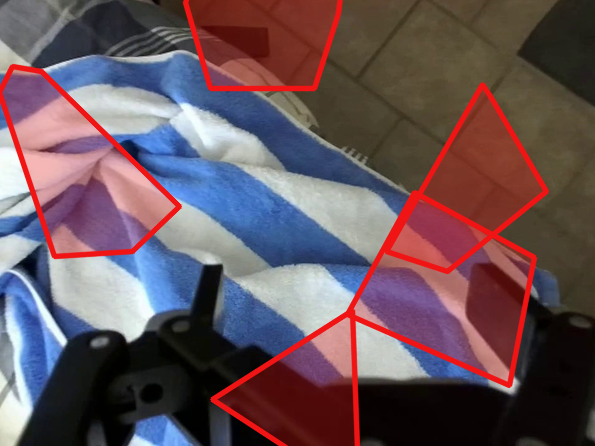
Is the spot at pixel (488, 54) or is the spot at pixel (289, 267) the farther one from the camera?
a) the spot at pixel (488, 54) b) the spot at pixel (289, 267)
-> a
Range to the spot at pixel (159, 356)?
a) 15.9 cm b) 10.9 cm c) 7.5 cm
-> b
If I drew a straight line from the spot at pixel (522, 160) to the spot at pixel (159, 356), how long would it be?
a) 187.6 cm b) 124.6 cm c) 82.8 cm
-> b
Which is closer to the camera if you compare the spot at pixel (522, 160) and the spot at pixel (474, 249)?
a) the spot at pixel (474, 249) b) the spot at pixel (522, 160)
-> a
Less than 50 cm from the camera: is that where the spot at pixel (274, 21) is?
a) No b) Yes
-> a
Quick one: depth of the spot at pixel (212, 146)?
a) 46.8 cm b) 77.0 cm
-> a
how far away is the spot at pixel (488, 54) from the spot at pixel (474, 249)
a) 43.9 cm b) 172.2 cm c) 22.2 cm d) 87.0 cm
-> d
